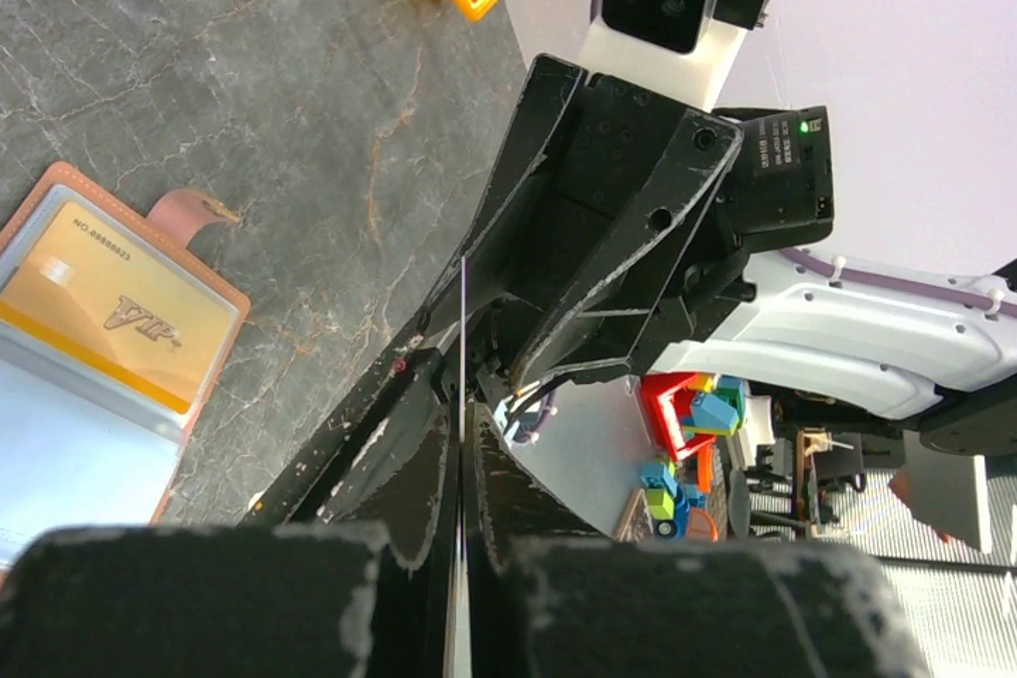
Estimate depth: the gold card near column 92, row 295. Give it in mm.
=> 243mm or so.
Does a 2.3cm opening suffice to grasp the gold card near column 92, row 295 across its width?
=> no
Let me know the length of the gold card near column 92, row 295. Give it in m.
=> My estimate is 0.085m.
